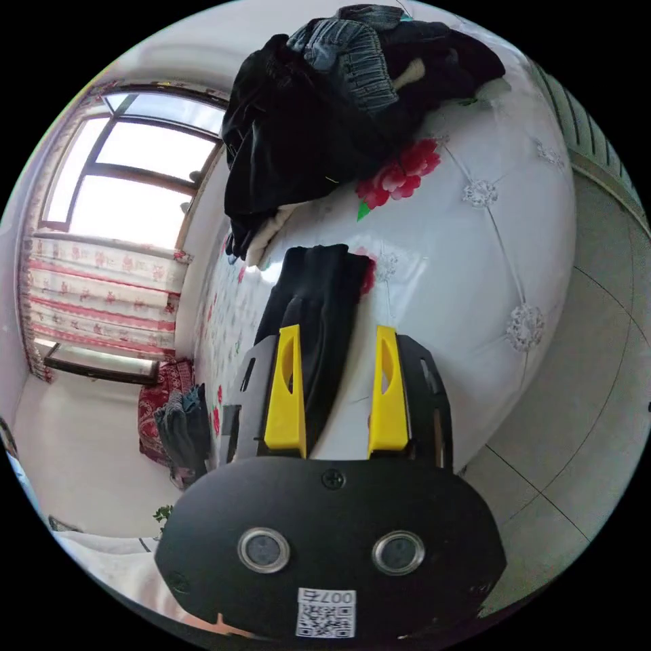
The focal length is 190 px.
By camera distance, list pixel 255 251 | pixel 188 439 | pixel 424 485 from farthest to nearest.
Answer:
pixel 188 439, pixel 255 251, pixel 424 485

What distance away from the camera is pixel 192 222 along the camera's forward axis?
53.63 inches

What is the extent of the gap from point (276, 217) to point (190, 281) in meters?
1.791

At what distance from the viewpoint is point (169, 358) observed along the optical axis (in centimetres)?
178.2

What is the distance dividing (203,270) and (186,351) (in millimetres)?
989

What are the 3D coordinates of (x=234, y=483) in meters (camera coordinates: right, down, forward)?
(-0.028, 0.044, 0.042)

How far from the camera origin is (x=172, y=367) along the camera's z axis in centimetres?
172.9

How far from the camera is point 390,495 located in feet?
0.129

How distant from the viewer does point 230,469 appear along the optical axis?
46mm

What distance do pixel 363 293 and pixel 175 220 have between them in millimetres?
2297

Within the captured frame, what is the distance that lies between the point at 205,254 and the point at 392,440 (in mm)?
2148

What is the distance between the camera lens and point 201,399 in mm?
1039

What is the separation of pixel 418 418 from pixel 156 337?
97.19 inches

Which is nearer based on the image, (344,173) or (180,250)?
(344,173)

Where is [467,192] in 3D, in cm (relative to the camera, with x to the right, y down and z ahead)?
(13.0, -13.1, 12.0)

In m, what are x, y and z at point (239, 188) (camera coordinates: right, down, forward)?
(-0.179, -0.292, 0.295)

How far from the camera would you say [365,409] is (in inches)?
7.33

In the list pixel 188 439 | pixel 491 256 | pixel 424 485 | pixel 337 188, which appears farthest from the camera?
pixel 188 439

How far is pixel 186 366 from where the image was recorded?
1.821 meters

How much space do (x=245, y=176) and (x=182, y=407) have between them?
1.100m

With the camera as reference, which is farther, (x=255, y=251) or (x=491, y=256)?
(x=255, y=251)

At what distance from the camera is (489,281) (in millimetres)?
108

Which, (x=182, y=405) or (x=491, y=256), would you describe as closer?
(x=491, y=256)
